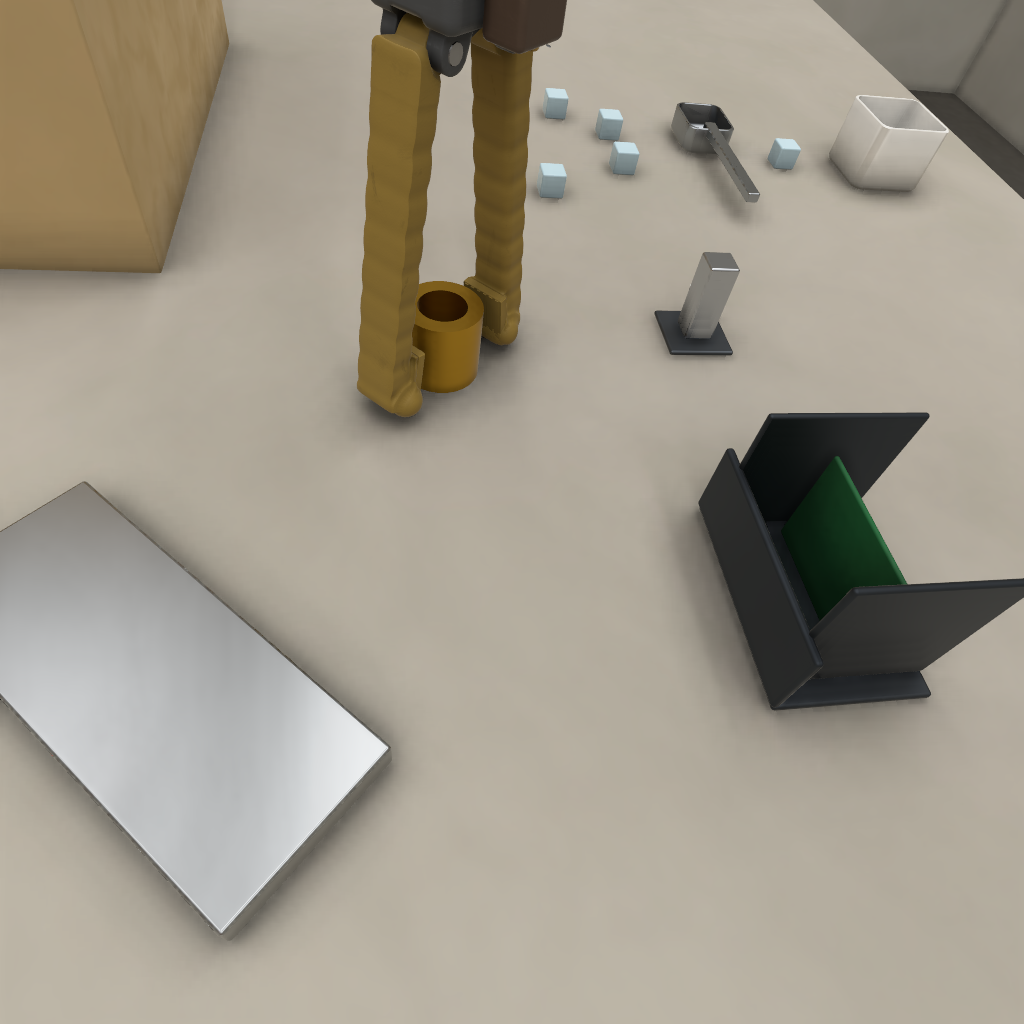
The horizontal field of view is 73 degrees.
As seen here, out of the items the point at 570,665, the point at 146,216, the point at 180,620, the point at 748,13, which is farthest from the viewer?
the point at 748,13

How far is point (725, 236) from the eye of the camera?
623 millimetres

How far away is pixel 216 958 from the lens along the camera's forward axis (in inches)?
10.24

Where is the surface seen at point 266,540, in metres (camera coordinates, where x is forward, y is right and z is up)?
(0.373, -0.133, -0.015)

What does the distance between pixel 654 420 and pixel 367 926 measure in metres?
0.335

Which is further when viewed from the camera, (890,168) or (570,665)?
(890,168)

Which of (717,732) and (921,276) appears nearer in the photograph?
(717,732)

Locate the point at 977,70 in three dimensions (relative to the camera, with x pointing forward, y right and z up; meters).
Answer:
(3.205, 2.164, 2.052)

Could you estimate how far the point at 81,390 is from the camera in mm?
422

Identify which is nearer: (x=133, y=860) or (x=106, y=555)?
(x=133, y=860)

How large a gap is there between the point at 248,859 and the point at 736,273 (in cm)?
44.5

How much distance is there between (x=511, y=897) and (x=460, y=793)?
46 millimetres

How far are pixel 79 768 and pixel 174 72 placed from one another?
532 mm

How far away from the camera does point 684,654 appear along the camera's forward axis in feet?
1.185

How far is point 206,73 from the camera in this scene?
2.112ft

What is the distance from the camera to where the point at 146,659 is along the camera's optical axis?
308 millimetres

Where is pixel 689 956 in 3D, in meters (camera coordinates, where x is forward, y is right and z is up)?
(0.279, 0.072, -0.180)

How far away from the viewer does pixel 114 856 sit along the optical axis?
276mm

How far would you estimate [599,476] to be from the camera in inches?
16.91

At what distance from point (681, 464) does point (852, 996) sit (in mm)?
282

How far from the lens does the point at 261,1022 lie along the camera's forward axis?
25.0cm

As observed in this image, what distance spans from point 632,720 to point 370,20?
2.893ft

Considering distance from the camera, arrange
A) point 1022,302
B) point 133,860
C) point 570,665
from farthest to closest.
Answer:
point 1022,302, point 570,665, point 133,860
